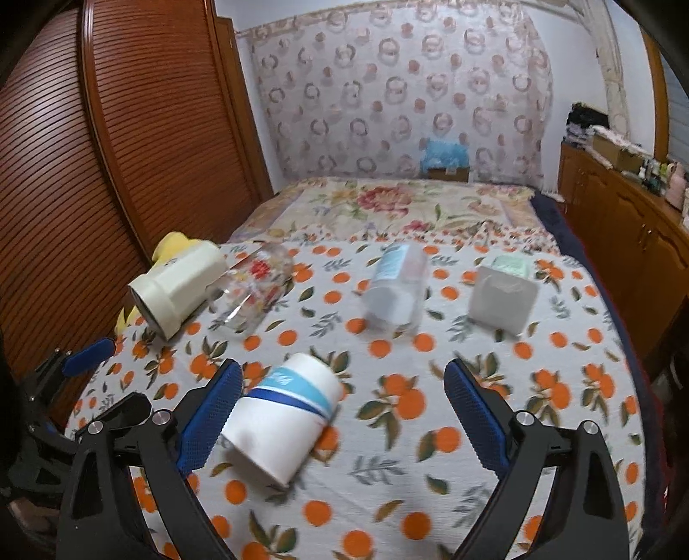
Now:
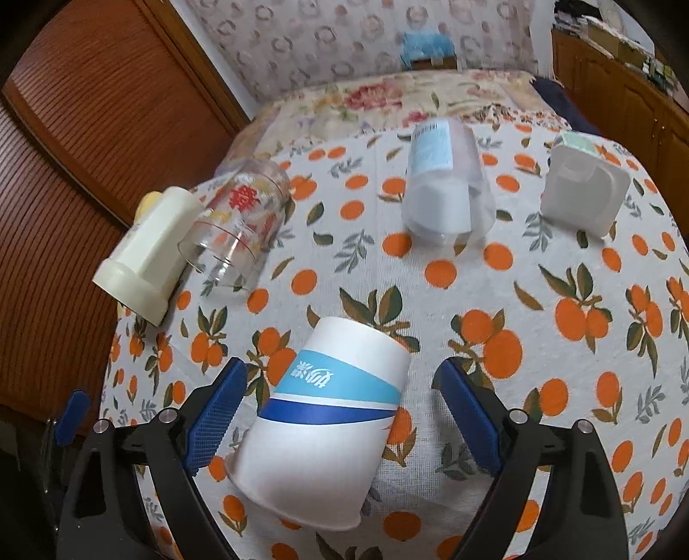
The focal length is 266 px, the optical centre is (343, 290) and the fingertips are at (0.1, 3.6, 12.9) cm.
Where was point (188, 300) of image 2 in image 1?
[197, 329]
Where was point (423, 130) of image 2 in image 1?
[390, 249]
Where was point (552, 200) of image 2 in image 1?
[476, 306]
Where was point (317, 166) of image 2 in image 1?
[317, 259]
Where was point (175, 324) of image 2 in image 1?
[182, 343]
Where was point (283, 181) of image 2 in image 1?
[290, 264]
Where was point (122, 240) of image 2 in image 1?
[160, 265]
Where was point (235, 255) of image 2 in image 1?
[244, 306]
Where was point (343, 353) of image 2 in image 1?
[303, 371]
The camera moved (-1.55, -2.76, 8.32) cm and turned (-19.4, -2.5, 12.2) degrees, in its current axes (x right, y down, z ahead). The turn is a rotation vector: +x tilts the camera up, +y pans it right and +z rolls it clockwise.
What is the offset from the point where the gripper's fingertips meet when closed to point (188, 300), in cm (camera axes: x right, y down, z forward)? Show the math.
In image 1: (197, 329)
Lens distortion: too large to triangulate
Depth ~ 23.6 cm
Right of the camera ~ -15.6 cm
Down from the camera ~ 1.0 cm
Offset = (right, down, depth) - fingertips = (-15.6, 1.0, 23.6) - (0.1, 3.6, 12.9) = (-15.7, -2.6, 10.7) cm
If I closed now, would that point be between the fingertips? no
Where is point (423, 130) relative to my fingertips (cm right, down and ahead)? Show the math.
In image 1: (390, 249)
Lens distortion: too large to triangulate
Depth ~ 15.6 cm
Right of the camera ~ 5.6 cm
Down from the camera ~ -11.2 cm
Offset = (right, down, depth) - fingertips = (5.6, -11.2, 15.6) - (0.1, 3.6, 12.9) = (5.5, -14.8, 2.7) cm
If I closed now, would that point be between the fingertips? no
